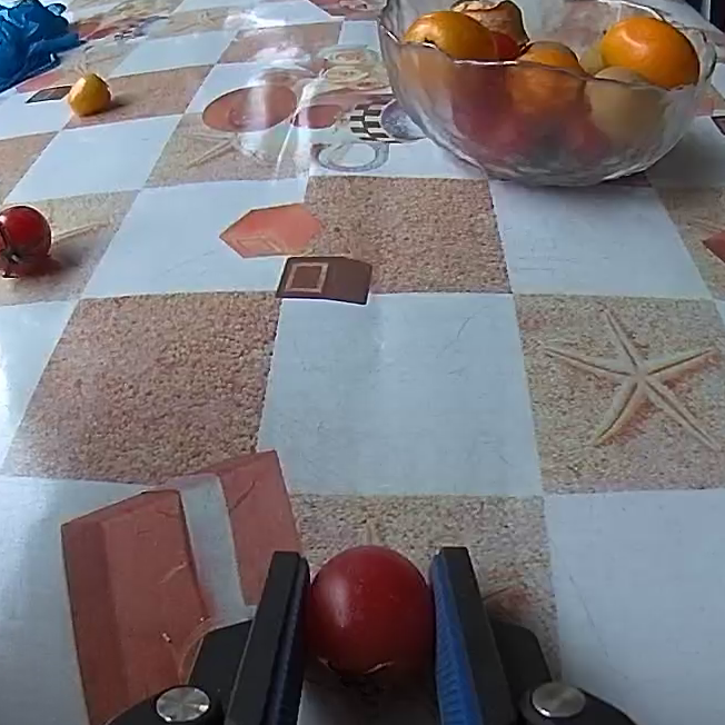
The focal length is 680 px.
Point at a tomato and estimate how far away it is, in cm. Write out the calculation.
Location: (371, 615)
Endpoints: (369, 546), (369, 673)
Span in pixels = 673 - 546 = 127 px
Real span ≈ 2.1 cm
Depth = focal length · real span / span in pixels = 680 · 2.1 / 127 = 11.2 cm
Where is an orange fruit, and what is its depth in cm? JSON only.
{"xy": [644, 42], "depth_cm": 19.9}
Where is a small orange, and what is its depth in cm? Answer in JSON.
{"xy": [452, 32], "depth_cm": 20.2}
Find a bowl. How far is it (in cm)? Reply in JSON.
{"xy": [533, 123], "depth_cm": 19.2}
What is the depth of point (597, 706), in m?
0.074
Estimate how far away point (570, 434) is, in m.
0.152
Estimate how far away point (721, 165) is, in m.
0.231
